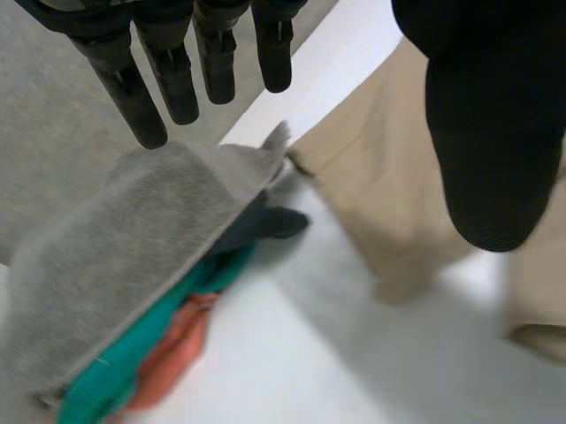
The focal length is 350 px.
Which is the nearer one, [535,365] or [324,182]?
[535,365]

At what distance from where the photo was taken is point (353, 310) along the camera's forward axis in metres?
0.261

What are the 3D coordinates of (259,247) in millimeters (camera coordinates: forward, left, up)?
(381, 27, -36)

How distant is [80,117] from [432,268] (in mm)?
604

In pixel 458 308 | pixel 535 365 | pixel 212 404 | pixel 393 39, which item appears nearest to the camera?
pixel 535 365

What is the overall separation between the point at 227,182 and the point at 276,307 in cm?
12.9

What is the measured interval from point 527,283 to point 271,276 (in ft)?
0.692

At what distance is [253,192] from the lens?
0.342 meters

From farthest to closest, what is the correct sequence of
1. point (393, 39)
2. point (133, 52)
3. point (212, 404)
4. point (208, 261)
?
point (133, 52) > point (393, 39) > point (208, 261) > point (212, 404)

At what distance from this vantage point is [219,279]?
1.197ft

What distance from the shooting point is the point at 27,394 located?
297 millimetres

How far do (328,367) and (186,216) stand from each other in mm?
178

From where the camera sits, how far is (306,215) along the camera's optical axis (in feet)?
1.164

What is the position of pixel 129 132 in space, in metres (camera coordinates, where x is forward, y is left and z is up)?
(0.631, 0.282, 0.150)

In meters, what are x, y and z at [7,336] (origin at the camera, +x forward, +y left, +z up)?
(0.318, 0.255, -0.113)

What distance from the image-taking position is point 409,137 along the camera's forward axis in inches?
12.75

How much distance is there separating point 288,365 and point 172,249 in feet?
0.463

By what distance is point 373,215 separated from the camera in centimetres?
30.1

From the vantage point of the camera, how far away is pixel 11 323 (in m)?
0.321

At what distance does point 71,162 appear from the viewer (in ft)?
1.984

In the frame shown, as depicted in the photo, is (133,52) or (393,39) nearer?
(393,39)

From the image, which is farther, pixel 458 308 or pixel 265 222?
pixel 265 222

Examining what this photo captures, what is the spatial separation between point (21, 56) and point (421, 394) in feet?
2.230
